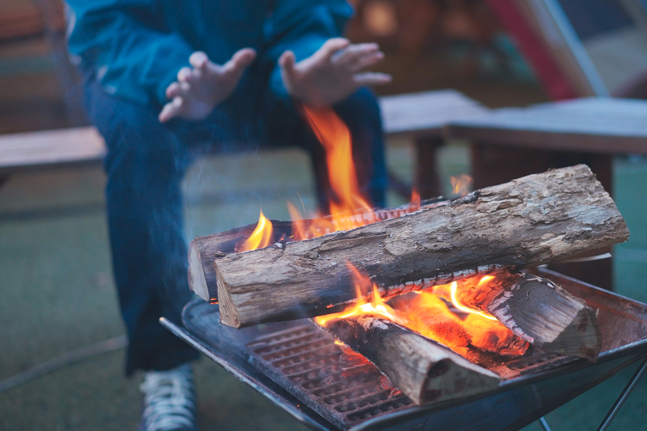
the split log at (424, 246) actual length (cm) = 33.9
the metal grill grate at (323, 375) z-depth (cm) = 71.9
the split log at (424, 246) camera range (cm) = 68.0
